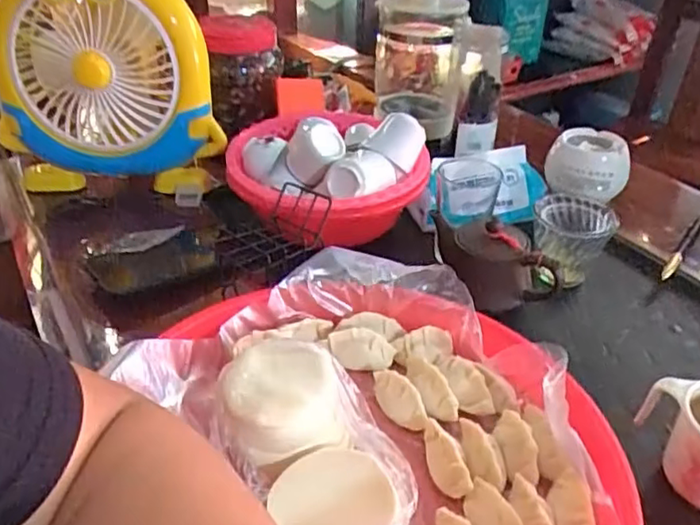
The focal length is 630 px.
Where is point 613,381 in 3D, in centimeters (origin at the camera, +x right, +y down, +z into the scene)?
(23.7, 10.7, 56.2)

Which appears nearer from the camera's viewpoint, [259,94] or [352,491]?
[352,491]

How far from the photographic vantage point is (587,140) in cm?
80.2

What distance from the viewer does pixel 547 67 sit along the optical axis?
2668 mm

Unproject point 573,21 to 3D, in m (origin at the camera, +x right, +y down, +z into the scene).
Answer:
(0.833, -0.898, 2.334)

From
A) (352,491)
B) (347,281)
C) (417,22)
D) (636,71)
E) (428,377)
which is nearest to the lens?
(352,491)

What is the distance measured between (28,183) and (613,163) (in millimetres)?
729

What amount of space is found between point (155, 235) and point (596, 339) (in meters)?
0.456

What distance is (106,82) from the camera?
0.696 m

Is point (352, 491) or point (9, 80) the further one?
point (9, 80)

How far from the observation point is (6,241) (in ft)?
2.482

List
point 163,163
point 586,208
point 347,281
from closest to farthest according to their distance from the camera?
1. point 347,281
2. point 586,208
3. point 163,163

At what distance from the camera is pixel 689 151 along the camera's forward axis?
5.611 feet

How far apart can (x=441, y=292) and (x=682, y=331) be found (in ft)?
0.864

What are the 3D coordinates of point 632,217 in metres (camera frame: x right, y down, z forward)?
(0.362, -0.057, 0.801)

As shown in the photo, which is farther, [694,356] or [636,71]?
[636,71]

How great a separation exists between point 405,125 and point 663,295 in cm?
33.1

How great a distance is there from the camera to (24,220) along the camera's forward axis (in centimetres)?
76.3

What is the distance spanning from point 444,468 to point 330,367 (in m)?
0.108

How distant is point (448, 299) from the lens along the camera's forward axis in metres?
0.544

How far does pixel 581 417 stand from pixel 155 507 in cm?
31.1

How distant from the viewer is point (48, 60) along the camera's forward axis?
0.722 metres

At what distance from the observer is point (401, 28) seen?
89.8cm
